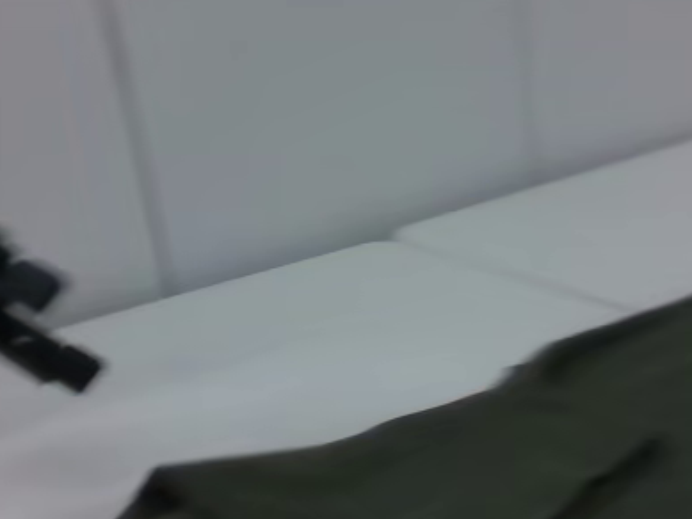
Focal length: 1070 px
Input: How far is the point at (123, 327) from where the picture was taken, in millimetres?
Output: Close to 812 mm.
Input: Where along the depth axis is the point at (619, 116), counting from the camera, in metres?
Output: The depth is 1.097 m.
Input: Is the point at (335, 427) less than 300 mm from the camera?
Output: No.
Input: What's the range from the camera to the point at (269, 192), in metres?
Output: Looks like 0.918 m.
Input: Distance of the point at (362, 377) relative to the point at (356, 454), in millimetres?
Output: Straight line: 114 mm.
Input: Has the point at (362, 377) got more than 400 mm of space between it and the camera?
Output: Yes.
